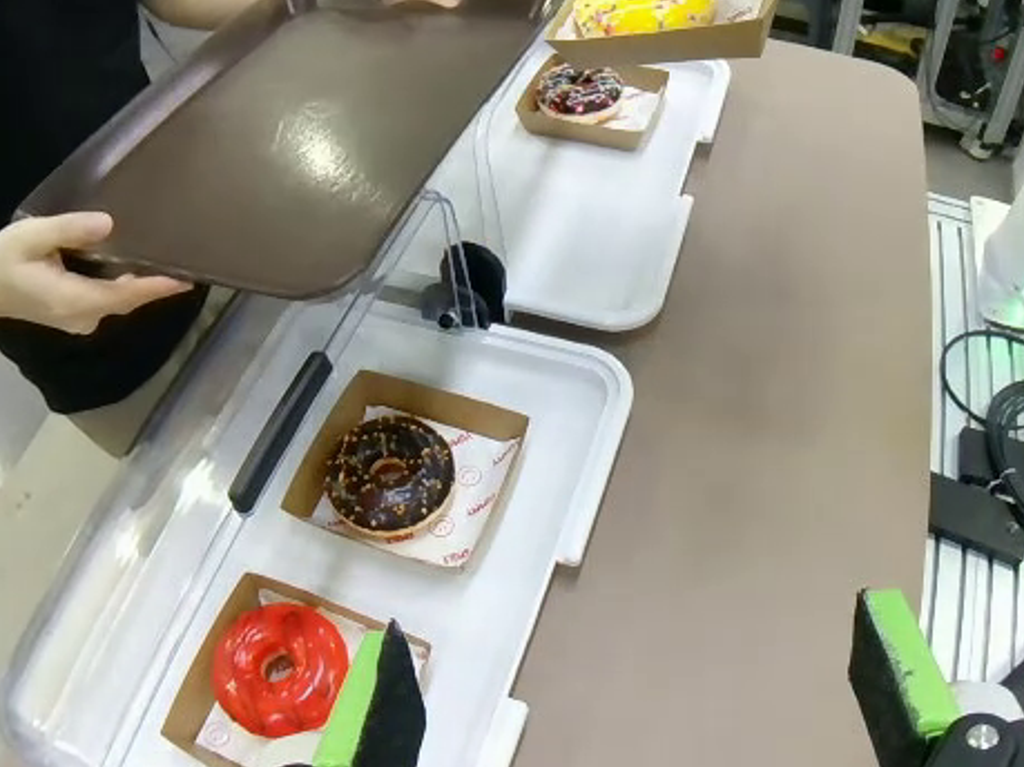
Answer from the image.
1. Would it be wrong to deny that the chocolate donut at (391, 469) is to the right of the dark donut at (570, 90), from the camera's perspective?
no
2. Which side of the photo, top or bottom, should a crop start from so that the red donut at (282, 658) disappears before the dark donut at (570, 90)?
bottom
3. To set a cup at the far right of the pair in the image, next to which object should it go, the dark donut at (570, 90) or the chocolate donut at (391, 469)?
the dark donut
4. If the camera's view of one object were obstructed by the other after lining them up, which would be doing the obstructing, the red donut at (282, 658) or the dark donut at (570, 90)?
the red donut
